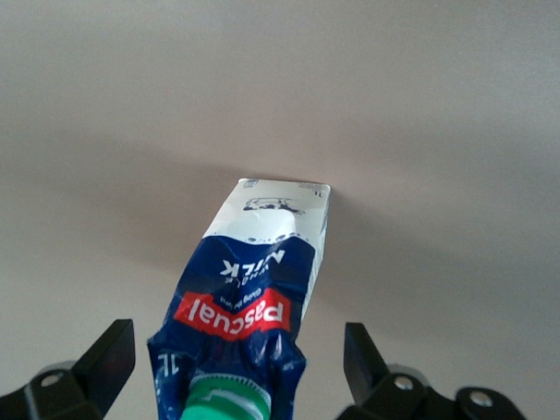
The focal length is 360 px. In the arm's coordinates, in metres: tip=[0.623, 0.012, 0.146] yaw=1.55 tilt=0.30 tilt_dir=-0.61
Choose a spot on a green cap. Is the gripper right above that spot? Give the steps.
Green cap: at (220, 397)
Spot straight below the gripper: (281, 209)
Offset right in the image ~ 0.003 m
Offset up in the image ~ 0.010 m (as if seen from straight overhead; perspective puts the point's pixel below the landing spot)
Image right, in the arm's axes = (cos(yaw), sin(yaw)) = (cos(1.55), sin(1.55)) = (0.021, 1.000)
Image up, in the arm's axes = (-sin(yaw), cos(yaw)) = (-1.000, 0.021)
Move = offset right * image right + offset up * image up = 0.003 * (0.021, 1.000) + 0.010 * (-1.000, 0.021) = (-0.010, 0.003) m
Target = tip + move = (0.623, 0.012) + (-0.010, 0.003) = (0.613, 0.015) m
Length of the move = sqrt((-0.010)**2 + 0.003**2) = 0.010 m
Lined up (within 0.02 m)? 0.010 < 0.02, so yes
